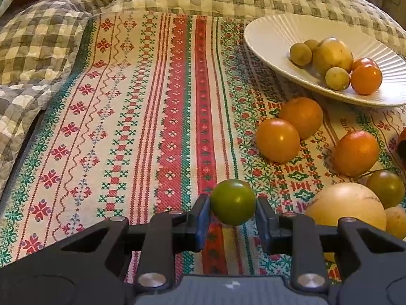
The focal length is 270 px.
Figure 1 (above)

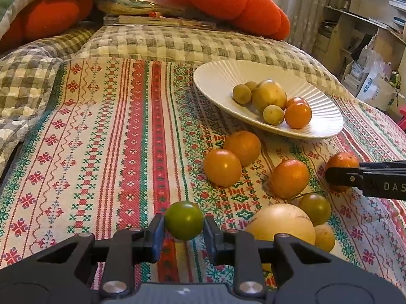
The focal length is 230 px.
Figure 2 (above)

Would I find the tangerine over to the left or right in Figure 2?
right
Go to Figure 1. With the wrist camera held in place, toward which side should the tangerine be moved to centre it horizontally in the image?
left
